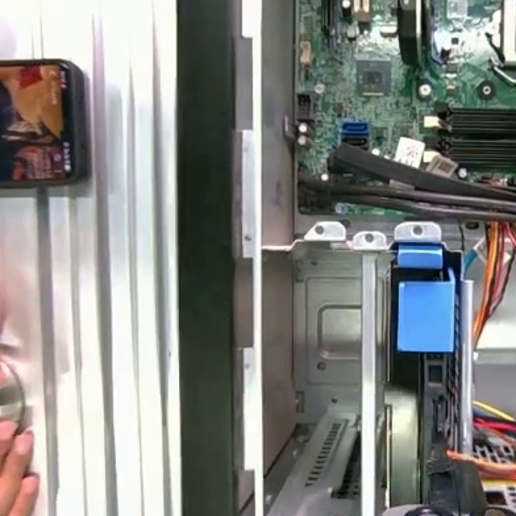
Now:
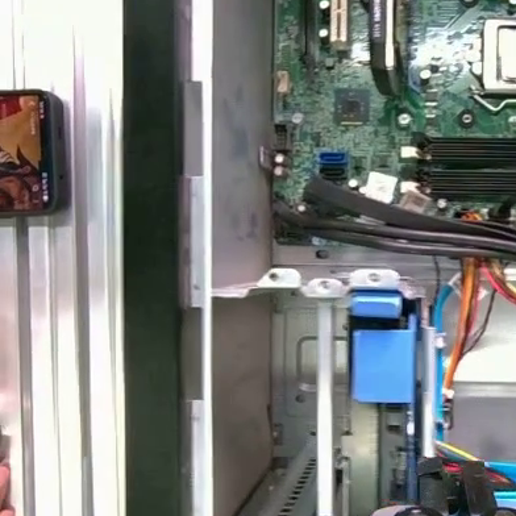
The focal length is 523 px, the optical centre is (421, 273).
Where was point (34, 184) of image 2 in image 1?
[56, 154]
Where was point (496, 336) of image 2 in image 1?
[513, 306]
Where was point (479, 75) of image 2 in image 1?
[499, 47]
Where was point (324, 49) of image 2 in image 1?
[346, 20]
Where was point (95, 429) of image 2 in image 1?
[117, 398]
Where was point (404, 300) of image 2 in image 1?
[445, 253]
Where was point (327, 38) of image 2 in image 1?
[349, 9]
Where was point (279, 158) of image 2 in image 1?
[303, 128]
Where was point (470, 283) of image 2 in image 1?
[495, 248]
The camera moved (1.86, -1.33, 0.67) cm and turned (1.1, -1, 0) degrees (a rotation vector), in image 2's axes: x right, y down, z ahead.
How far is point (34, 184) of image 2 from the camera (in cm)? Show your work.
Same point in image 1: (56, 154)
Lens distortion: too large to triangulate
Depth ≈ 32.8 cm
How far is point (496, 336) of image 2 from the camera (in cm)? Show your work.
Same point in image 1: (513, 306)
Lens distortion: small
Corrected for the turn = (513, 306) rotated by (-1.1, 1, 0) degrees = (523, 316)
Shift in x = 523 - 496 = 27 px
Pixels from centre = 523 - 421 = 102 px
Depth = (focal length * move right - pixels from centre * move ahead) / shift = (523 * 1.86 - 102 * 0.67) / 27 = (972.78 - 68.34) / 27 = 904.44 / 27 = 33.5 cm
